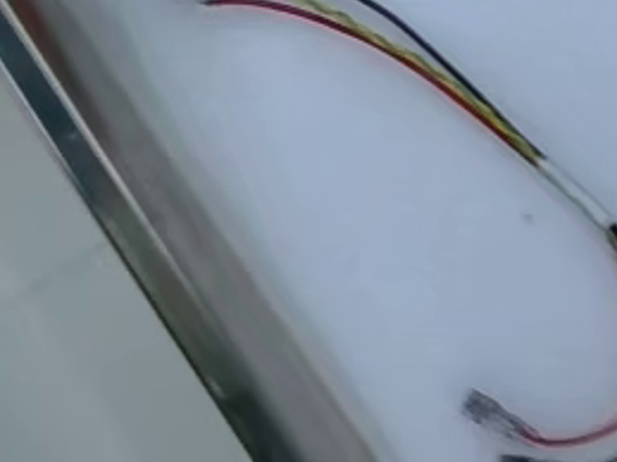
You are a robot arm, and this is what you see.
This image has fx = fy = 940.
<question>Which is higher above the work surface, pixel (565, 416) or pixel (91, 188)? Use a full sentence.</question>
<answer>The one that's higher is pixel (91, 188).</answer>
